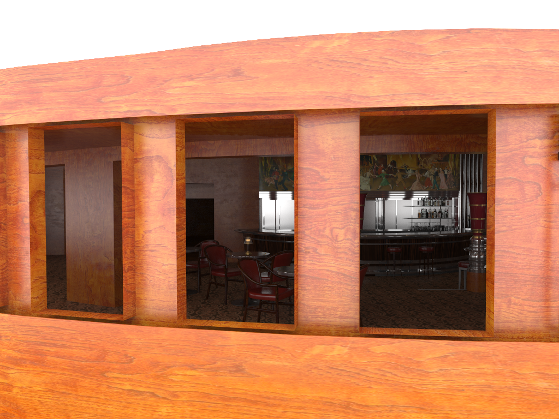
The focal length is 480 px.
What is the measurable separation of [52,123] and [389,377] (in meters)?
3.16

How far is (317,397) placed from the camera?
124 inches

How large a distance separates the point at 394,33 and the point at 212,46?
2.27 m

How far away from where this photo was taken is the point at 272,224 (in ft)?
50.8

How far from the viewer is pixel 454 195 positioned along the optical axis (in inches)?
594

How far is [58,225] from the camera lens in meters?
13.7

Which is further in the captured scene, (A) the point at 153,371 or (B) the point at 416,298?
(B) the point at 416,298

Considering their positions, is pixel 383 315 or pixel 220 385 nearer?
pixel 220 385

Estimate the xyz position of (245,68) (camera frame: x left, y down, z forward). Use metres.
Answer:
(0.22, -0.97, 3.18)

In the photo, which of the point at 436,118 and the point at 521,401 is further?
the point at 436,118

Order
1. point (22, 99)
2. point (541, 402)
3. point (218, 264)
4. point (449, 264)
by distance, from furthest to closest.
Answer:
point (449, 264) > point (218, 264) > point (22, 99) > point (541, 402)

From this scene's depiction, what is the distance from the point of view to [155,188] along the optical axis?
3.59 meters

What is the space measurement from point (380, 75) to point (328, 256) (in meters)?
1.24

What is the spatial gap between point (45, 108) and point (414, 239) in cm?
1030

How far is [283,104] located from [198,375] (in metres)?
1.91

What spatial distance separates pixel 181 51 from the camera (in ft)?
10.8

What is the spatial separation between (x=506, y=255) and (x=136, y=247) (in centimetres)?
261

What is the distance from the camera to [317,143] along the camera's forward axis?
3.32 metres

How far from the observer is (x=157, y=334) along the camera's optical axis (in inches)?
133

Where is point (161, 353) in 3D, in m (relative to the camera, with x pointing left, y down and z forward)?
(0.82, 0.96, 3.38)

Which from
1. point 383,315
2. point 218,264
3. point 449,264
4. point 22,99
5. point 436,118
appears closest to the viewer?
point 22,99

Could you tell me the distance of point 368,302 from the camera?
7.09 m

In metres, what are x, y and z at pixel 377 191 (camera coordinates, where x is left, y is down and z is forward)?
(-3.06, -0.76, 15.13)
